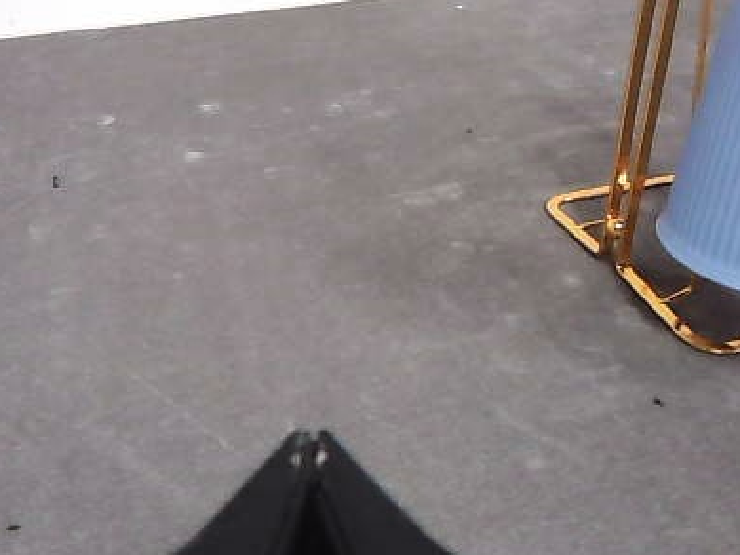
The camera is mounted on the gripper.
(1) Looking at this photo, would you say pixel x=14, y=310 is nearer to the camera than pixel x=92, y=80? Answer yes or no.
Solution: yes
(2) Estimate depth: pixel x=558, y=210. Report lengths in cm. Answer in a sentence.
Solution: It's 42.8 centimetres away.
(3) Pixel x=558, y=210 to pixel x=92, y=80, how far (cm)? Tell me briefly.
Solution: Looks like 35.6 centimetres.
(4) What distance is pixel x=116, y=170 from the camera at (cm)? Answer in a sentence.
Solution: I'd estimate 48.5 centimetres.
(5) Distance from camera: which is greater, pixel x=379, y=189 or pixel x=512, y=400? Tell me briefly.
Solution: Farther: pixel x=379, y=189
(6) Guess how far pixel x=647, y=230 is from the lens. Report lengths in cm. Tell me briefly.
Solution: Depth: 40.7 centimetres.
(7) Distance between pixel x=14, y=310 and pixel x=116, y=170 please
Report lengths in cm. Answer in a sentence.
Solution: It's about 13.8 centimetres.
